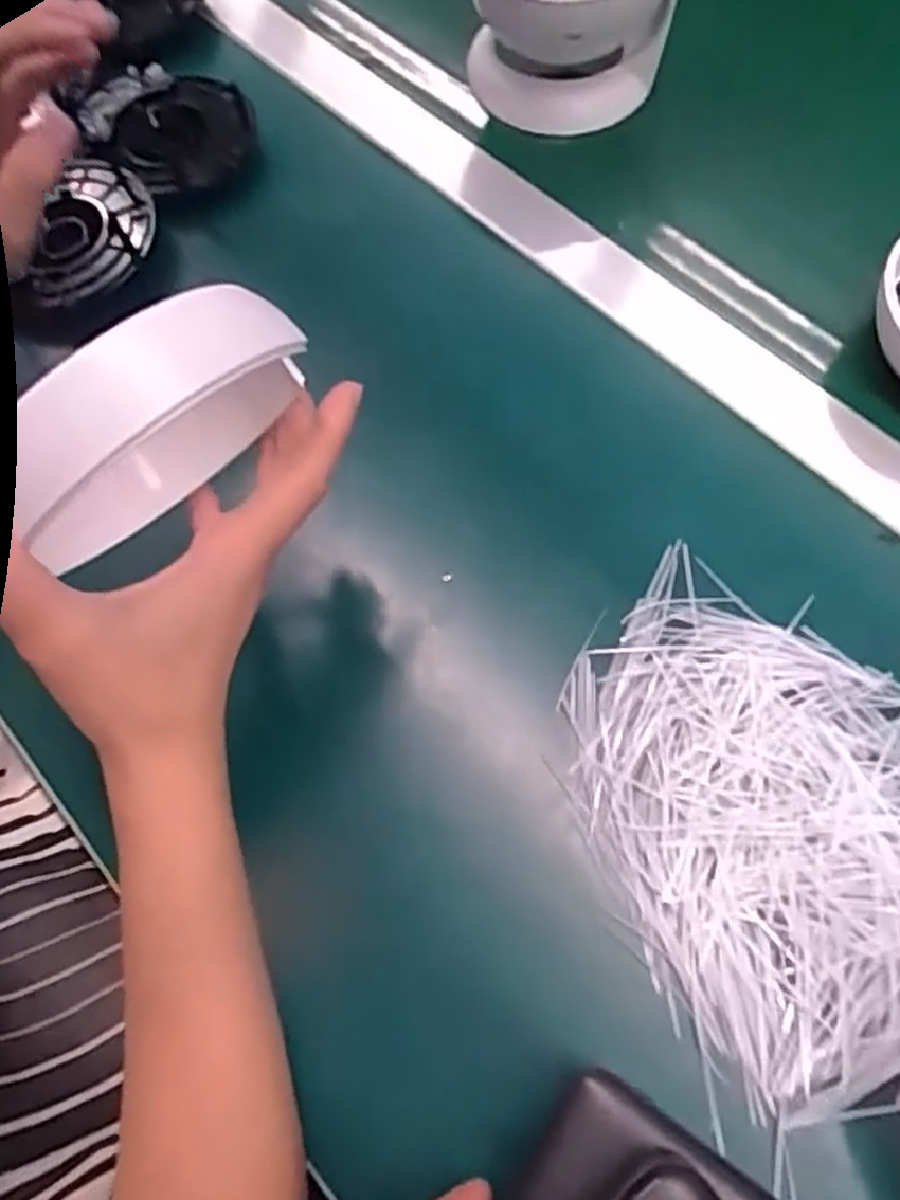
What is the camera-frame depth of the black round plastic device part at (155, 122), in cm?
48.9
